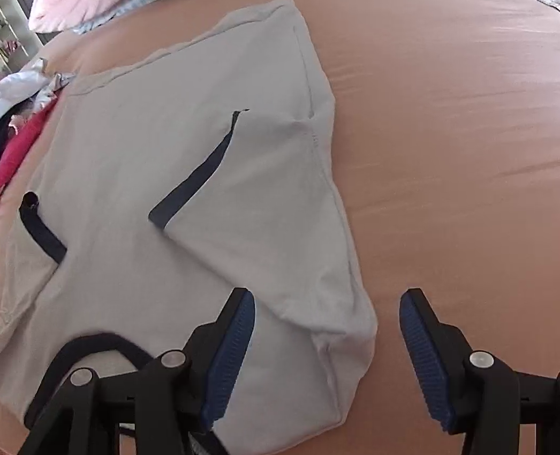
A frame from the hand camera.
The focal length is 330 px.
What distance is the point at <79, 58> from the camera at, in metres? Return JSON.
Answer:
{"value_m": 0.601}
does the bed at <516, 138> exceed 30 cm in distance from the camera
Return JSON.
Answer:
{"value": false}
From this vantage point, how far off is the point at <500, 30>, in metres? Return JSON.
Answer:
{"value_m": 0.250}
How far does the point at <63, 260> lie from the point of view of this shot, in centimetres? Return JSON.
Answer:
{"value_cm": 22.4}
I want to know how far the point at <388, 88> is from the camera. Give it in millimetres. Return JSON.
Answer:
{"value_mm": 237}
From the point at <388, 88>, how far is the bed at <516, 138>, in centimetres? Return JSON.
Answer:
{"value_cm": 10.9}
